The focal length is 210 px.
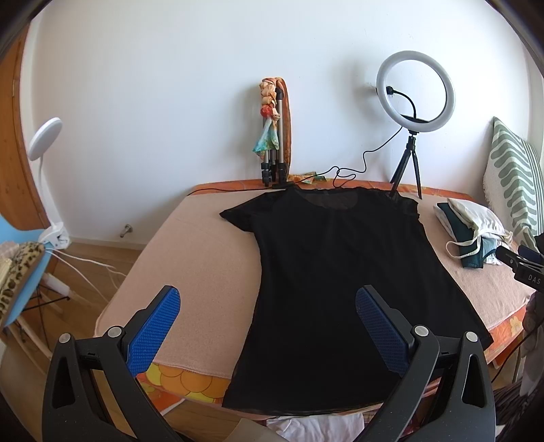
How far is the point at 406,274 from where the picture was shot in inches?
11.12

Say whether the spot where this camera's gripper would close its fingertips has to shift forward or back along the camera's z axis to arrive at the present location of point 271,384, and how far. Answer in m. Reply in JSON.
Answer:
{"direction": "forward", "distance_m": 0.041}

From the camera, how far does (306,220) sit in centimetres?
41.4

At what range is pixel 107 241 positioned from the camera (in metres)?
0.856

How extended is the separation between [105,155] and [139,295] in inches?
26.83

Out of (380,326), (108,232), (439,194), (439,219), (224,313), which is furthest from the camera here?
(108,232)

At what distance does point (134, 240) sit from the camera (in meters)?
0.832

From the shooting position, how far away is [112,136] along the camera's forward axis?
22.41 inches

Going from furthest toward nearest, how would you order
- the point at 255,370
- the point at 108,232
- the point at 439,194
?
the point at 108,232
the point at 439,194
the point at 255,370

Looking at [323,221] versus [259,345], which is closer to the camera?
[259,345]

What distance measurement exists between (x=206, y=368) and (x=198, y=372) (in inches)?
0.47

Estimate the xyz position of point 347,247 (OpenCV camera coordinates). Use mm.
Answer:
(137, 40, 347)

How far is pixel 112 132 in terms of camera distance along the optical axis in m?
0.560

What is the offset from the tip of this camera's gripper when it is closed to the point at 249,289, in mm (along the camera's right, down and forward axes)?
(-29, 61, 165)

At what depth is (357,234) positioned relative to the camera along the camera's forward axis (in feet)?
1.229

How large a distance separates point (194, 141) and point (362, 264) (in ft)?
1.895

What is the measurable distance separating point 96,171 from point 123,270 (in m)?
0.454

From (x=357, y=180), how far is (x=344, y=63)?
37.5 centimetres

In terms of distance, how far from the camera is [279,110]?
49.4 cm

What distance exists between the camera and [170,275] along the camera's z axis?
1.041 ft

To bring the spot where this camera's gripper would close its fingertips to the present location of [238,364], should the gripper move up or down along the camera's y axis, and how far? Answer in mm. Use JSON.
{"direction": "down", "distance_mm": 124}

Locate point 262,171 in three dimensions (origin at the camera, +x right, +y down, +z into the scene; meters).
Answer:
(-0.018, -0.146, 0.573)

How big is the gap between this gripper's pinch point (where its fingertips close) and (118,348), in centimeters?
9.7

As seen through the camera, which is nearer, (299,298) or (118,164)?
(299,298)

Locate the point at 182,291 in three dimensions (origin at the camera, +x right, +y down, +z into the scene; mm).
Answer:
(-135, 105, 291)

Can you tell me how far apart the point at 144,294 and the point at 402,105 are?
784mm
